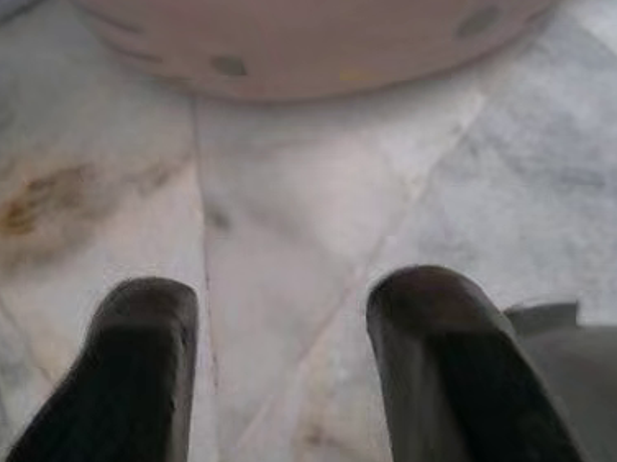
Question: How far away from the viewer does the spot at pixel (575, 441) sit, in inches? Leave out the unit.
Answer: 2.5

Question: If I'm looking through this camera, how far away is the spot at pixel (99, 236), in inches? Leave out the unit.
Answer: 25.9

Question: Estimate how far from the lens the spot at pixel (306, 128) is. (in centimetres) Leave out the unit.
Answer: 64.5

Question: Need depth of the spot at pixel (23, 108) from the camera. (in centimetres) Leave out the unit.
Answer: 67.4

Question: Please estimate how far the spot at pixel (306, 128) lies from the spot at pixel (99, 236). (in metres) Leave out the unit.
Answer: 0.232

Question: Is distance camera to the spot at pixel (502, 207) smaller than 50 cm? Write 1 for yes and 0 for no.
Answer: 0

